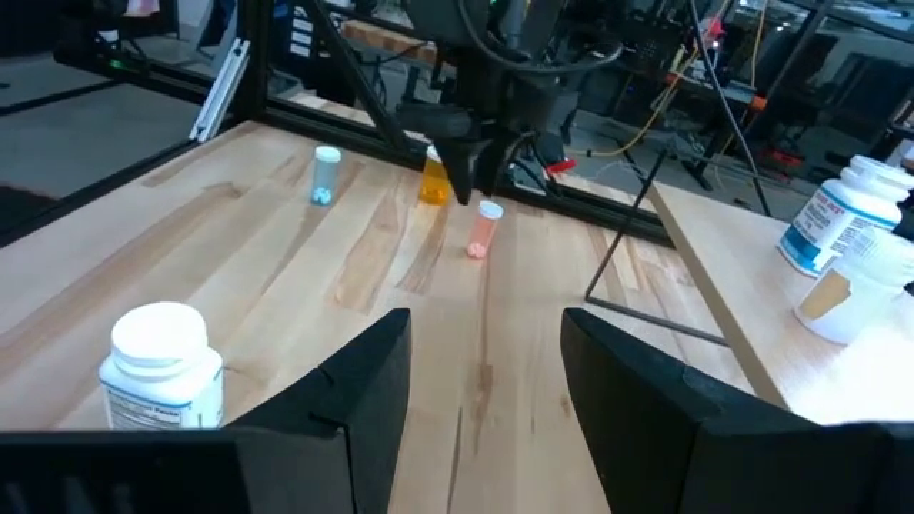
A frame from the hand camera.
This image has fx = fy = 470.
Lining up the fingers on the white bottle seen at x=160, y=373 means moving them 14.9 centimeters left and 7.2 centimeters down.
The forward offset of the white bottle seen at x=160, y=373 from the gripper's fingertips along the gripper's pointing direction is 8.9 centimeters.
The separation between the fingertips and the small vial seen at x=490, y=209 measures 40.3 centimeters.
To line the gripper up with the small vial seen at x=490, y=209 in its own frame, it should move 2.8 centimeters right and 7.4 centimeters down.
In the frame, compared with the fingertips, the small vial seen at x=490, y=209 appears higher.
